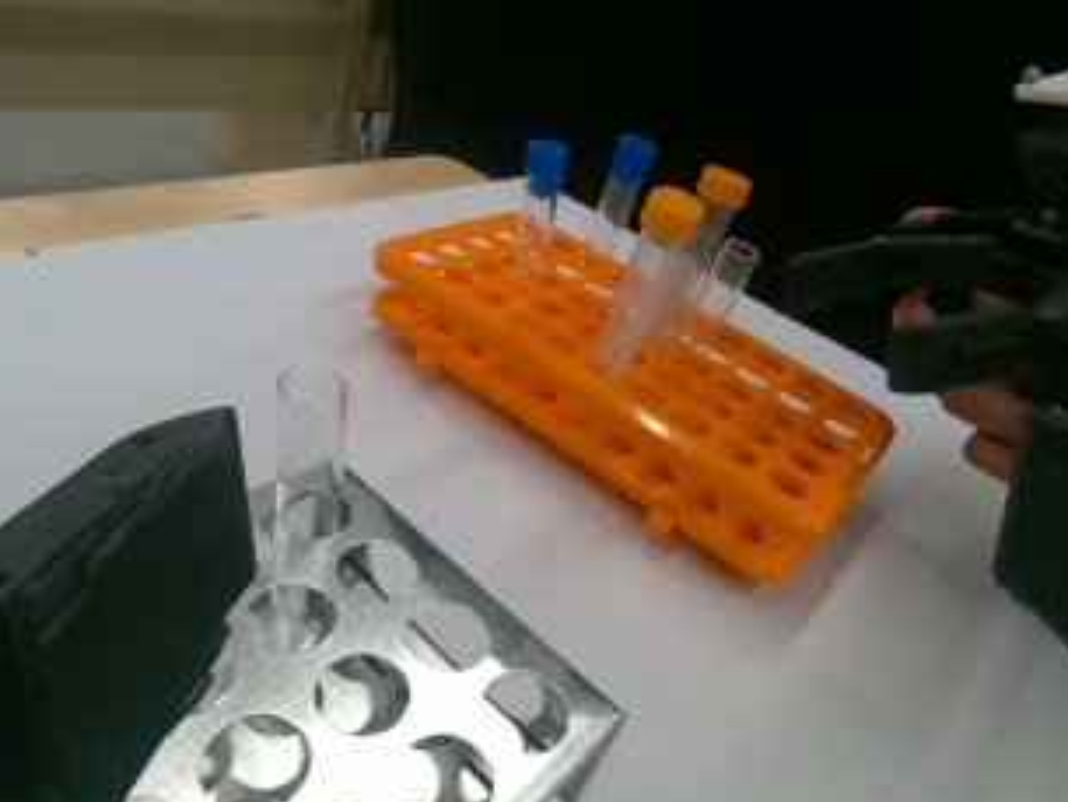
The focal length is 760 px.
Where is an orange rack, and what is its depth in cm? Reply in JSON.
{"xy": [740, 446], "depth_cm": 31.3}
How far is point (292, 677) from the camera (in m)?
0.149
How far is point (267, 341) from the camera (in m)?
0.366
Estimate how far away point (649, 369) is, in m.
0.341
